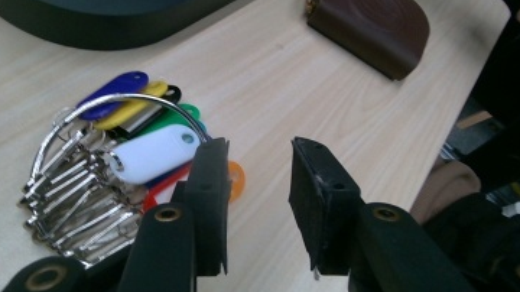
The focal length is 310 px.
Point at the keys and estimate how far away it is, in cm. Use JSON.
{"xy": [140, 151], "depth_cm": 14.9}
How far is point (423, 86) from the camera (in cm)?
28.8
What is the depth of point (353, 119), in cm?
23.9
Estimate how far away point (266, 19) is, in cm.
25.1
